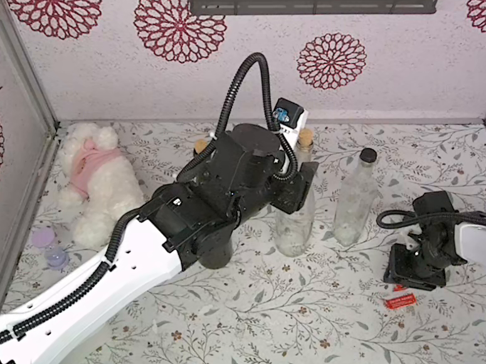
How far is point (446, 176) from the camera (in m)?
1.129
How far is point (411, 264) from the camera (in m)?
0.845
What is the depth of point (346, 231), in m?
1.040
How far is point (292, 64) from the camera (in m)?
1.154
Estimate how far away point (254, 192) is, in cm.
56.6
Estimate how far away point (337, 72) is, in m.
1.177
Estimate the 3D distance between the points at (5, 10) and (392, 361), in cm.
106.0
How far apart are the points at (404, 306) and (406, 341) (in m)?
0.068
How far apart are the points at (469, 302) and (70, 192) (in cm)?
87.4
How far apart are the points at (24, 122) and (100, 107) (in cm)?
18.6
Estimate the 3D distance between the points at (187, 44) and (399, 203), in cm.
62.0
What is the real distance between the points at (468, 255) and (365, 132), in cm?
59.6
